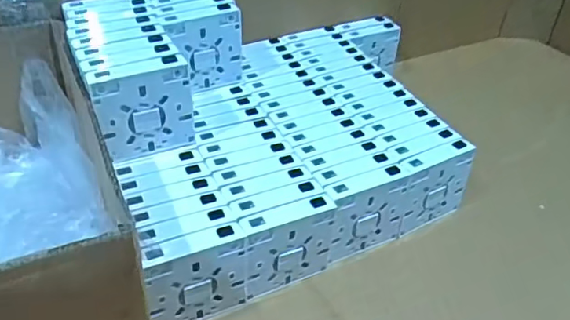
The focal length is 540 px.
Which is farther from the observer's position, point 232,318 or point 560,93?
point 560,93

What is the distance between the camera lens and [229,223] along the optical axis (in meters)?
0.444

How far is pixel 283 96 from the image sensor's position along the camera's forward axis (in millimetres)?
604

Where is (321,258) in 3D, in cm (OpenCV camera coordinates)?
(3.4, 9.3, 51.0)

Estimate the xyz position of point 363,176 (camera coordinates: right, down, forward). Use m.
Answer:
(0.074, 0.015, 0.505)

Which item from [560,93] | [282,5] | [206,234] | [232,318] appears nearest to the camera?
[206,234]

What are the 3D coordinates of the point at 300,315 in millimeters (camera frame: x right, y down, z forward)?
(14, 141, 489)

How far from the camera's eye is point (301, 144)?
0.537 m

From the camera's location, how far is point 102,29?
20.32 inches

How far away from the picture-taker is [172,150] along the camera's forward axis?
0.517 metres

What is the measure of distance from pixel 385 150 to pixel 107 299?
0.295 m

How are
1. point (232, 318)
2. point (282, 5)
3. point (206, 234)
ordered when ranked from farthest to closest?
1. point (282, 5)
2. point (232, 318)
3. point (206, 234)

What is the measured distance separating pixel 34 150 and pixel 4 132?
0.036 metres

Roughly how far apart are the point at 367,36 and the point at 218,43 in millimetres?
262

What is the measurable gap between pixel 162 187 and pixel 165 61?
111 millimetres

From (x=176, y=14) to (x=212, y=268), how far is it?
10.50 inches

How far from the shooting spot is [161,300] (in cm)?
43.4

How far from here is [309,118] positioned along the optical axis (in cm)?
57.6

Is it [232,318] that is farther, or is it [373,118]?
[373,118]

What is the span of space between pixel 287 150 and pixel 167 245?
16.0cm

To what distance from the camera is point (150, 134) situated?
1.635 feet

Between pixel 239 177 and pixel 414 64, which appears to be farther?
pixel 414 64

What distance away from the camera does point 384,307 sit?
1.605 ft
